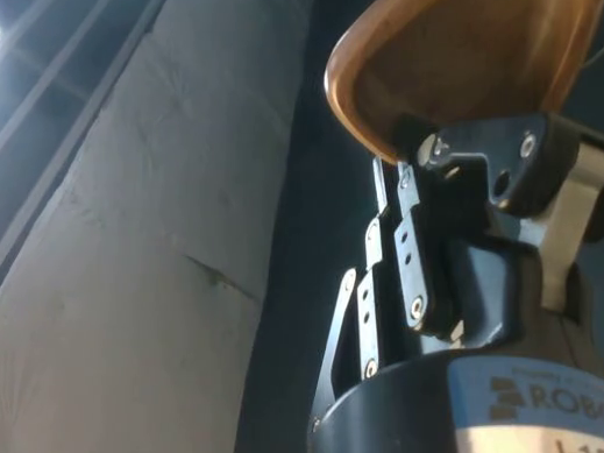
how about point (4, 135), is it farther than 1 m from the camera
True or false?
true
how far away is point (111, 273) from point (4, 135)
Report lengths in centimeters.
52.5 cm
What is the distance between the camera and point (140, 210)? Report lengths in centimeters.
236.4 cm
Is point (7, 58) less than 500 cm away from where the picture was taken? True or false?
true
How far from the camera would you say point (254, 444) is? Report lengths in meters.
2.011 m
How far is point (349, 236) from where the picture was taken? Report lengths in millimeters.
2334 mm
